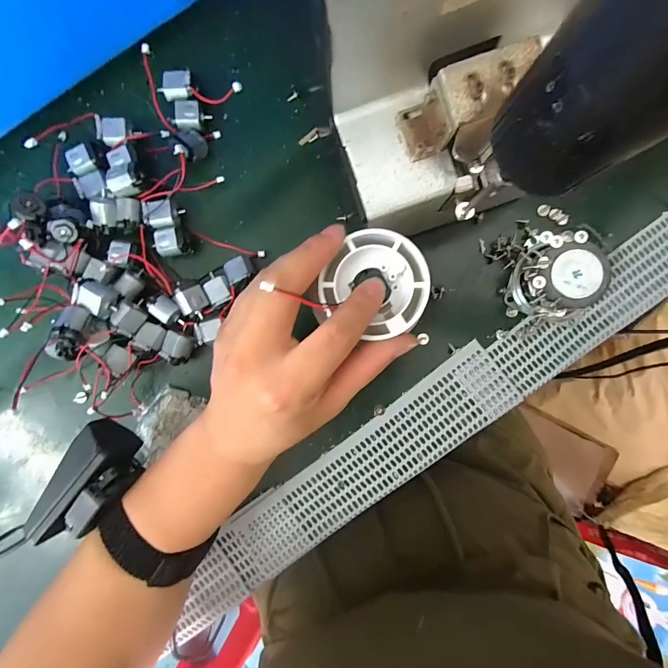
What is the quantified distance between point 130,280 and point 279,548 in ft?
0.725

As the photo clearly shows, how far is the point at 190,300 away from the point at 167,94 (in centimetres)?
14.3

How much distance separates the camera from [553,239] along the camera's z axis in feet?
0.718

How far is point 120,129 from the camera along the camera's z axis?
239 mm

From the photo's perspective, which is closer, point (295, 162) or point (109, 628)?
point (109, 628)

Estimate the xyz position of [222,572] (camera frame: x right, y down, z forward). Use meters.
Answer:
(-0.084, 0.179, 0.257)

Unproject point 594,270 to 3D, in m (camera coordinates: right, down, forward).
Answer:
(0.165, -0.040, 0.217)

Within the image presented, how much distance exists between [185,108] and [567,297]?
11.27 inches

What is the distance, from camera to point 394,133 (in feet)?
0.559

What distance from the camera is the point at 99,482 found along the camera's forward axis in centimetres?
19.6

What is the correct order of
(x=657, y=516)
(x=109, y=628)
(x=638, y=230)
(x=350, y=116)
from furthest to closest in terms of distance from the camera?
1. (x=657, y=516)
2. (x=638, y=230)
3. (x=109, y=628)
4. (x=350, y=116)

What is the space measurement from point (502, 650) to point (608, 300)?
0.225 metres

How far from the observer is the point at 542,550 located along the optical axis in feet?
0.917

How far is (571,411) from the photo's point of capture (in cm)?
77.7

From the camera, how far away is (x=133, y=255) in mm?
239

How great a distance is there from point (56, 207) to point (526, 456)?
47.1 centimetres

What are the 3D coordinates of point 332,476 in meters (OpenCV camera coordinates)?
(-0.001, 0.106, 0.253)

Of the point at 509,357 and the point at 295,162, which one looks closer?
the point at 509,357

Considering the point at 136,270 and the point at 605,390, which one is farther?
the point at 605,390

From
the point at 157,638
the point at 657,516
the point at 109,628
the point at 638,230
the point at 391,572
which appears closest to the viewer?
the point at 109,628

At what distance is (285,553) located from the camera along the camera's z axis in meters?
0.252

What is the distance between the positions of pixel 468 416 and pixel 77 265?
11.58 inches

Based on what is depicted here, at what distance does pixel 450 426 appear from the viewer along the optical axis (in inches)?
9.75
